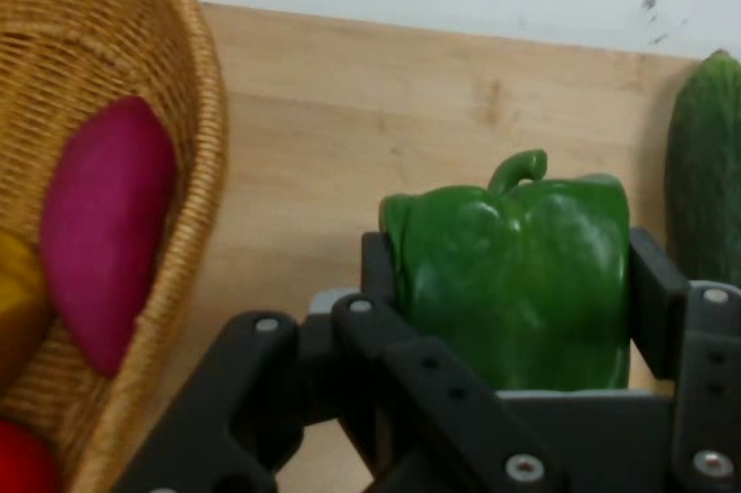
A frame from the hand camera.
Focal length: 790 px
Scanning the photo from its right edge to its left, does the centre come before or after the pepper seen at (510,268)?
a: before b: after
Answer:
b
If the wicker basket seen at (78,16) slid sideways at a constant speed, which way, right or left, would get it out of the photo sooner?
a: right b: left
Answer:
b
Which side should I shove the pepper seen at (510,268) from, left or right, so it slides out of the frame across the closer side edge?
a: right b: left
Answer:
b
